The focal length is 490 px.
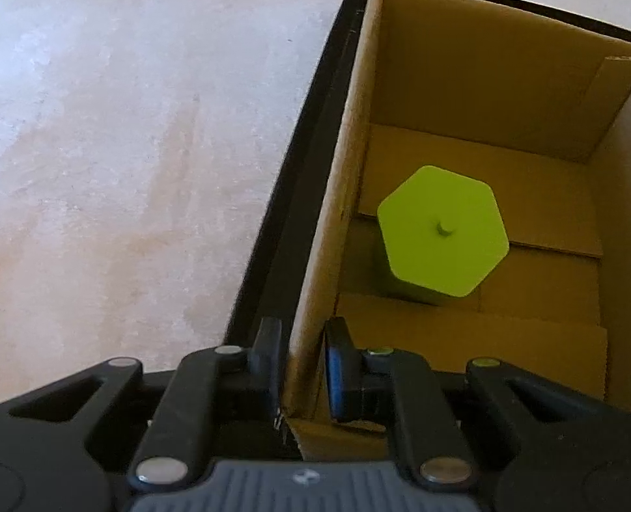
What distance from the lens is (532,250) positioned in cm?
24.0

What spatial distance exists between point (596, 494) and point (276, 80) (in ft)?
1.066

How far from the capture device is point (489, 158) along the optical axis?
27.2 centimetres

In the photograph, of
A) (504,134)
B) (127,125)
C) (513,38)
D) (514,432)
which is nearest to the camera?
(514,432)

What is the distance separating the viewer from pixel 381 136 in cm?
28.1

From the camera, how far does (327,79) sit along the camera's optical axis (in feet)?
0.981

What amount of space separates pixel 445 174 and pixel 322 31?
0.213m

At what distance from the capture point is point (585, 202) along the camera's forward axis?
0.250 meters

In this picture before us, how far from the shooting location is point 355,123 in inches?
6.90

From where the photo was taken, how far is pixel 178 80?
331 mm

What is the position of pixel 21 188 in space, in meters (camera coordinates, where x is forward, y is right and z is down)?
(0.285, -0.200, -0.042)

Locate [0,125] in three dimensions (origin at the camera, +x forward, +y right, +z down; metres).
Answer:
(0.316, -0.250, -0.099)

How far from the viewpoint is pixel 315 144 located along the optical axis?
28.0 centimetres

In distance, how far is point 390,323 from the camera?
8.62 inches

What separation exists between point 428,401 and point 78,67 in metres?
0.384

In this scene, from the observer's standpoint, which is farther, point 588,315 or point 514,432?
point 588,315

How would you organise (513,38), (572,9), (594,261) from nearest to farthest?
(513,38), (594,261), (572,9)

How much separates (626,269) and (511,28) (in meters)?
0.132

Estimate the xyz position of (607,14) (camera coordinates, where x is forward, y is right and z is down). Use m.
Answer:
(0.373, 0.293, -0.231)

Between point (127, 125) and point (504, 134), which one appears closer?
point (504, 134)

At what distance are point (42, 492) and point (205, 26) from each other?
386mm

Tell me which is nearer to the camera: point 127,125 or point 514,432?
point 514,432

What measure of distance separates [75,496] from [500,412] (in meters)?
0.068
